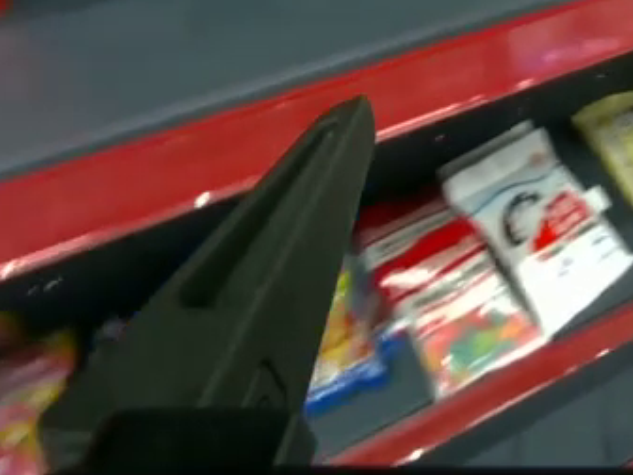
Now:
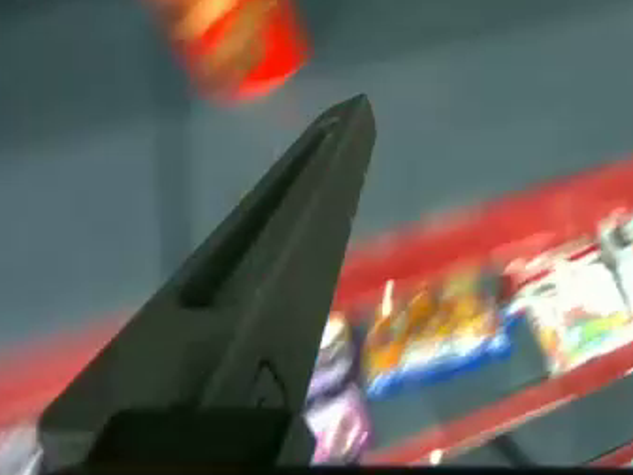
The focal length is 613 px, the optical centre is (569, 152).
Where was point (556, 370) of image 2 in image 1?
[442, 393]
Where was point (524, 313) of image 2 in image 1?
[403, 331]
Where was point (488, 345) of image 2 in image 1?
[361, 372]
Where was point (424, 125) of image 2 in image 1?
[127, 56]
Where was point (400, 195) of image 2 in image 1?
[62, 126]
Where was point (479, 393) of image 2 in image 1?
[348, 429]
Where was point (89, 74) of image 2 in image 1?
out of view
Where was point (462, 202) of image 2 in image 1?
[138, 124]
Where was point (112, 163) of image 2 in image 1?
out of view
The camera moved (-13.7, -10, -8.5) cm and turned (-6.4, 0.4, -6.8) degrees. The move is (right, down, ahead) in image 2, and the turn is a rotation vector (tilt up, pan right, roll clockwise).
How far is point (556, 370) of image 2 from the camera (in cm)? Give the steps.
Same point in image 1: (442, 393)
Lens distortion: small
Without the rotation = (442, 393) rotated by (6.4, -0.4, 6.8) degrees = (419, 301)
Shift in x = 419 - 556 = -137 px
Pixels from centre = 419 - 569 = -150 px
Depth = (focal length · move right - pixels from centre · move ahead) / shift = (613 · (-13.7) - (-150) · (-8.5)) / (-137) = (-8398.1 - 1275) / (-137) = -9673.1 / (-137) = 70.6 cm
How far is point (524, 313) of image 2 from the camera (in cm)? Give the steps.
Same point in image 1: (403, 331)
Lens distortion: small
Without the rotation = (403, 331) rotated by (6.4, -0.4, 6.8) degrees = (387, 239)
Shift in x = 387 - 524 = -137 px
Pixels from centre = 387 - 569 = -182 px
Depth = (focal length · move right - pixels from centre · move ahead) / shift = (613 · (-13.7) - (-182) · (-8.5)) / (-137) = (-8398.1 - 1547) / (-137) = -9945.1 / (-137) = 72.6 cm
